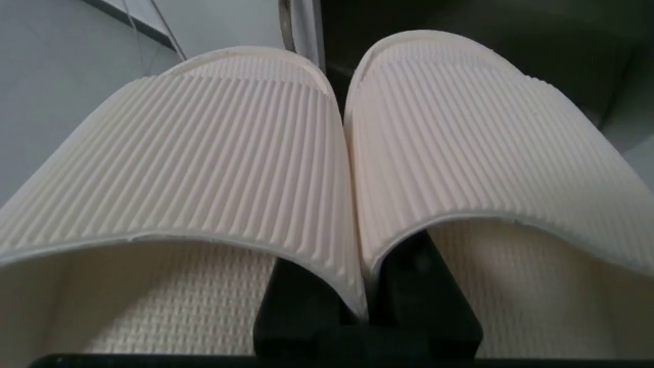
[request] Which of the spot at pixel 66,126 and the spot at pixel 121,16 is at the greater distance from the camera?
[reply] spot at pixel 66,126
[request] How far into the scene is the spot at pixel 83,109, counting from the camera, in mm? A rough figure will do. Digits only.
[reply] 1188
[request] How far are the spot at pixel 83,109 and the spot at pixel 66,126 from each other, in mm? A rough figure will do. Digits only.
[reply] 78
